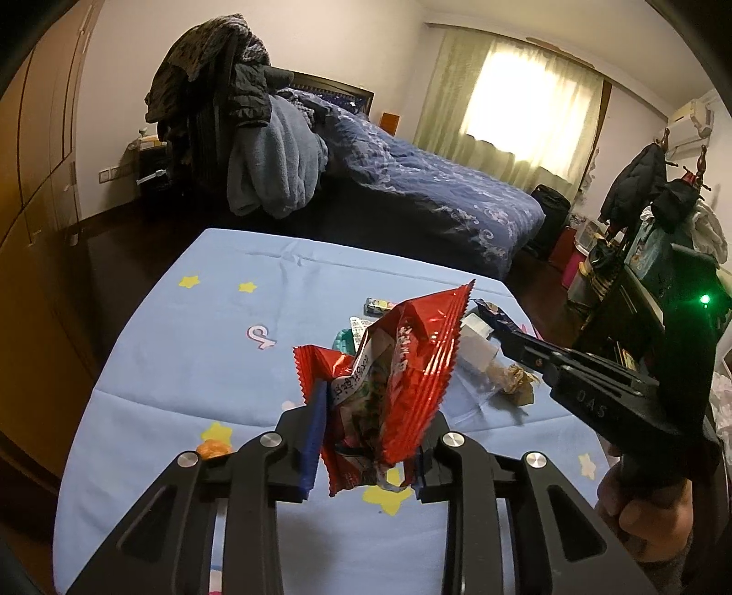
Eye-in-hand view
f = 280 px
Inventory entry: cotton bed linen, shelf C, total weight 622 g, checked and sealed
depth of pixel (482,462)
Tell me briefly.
6.6 cm, roughly.
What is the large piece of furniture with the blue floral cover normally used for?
Sleeping
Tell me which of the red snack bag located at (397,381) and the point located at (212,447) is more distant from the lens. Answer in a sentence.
That's the point located at (212,447).
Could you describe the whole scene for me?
A black gripper holds a crumpled, shiny red packet above a light blue cloth decorated with yellow stars, where a few other small items are lying. Behind it is a bedroom with a blue patterned bed, a heap of dark and grey clothes, and a bright curtained window. A hand is visible at the lower right, and more clothes hang on a rack on that side.
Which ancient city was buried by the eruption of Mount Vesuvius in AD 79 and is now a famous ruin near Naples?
Pompeii
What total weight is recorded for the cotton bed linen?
622 g
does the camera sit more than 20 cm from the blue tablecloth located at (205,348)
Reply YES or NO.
YES
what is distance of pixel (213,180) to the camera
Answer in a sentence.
It's about 66.1 cm away.
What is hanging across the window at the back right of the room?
A pale green curtain
